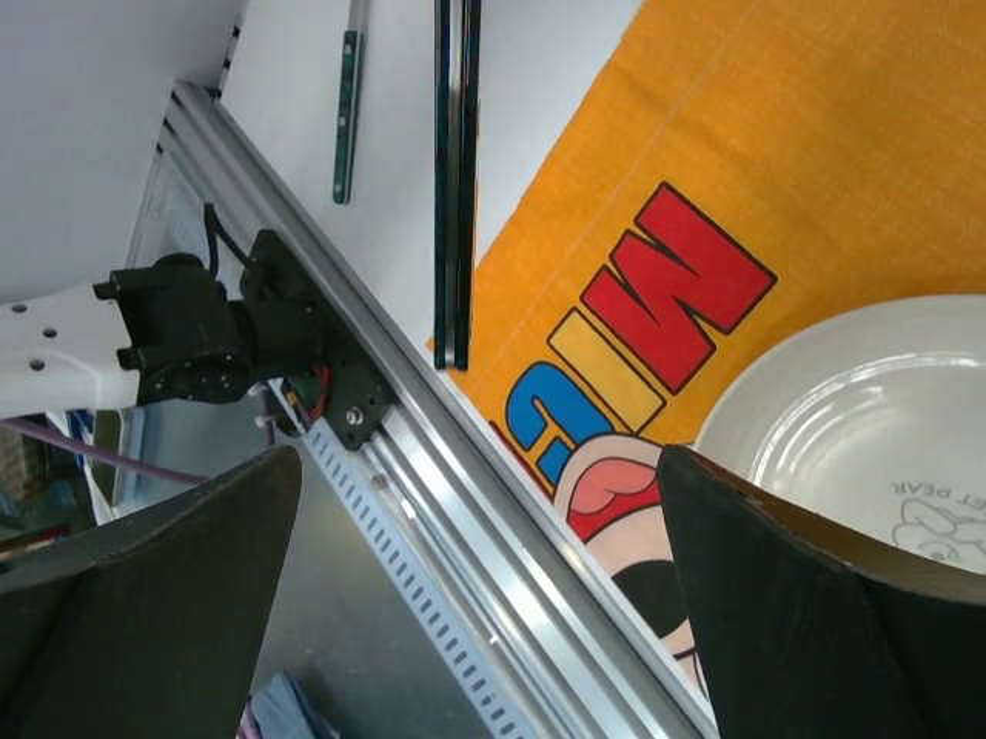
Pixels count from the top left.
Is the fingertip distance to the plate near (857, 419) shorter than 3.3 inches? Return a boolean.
false

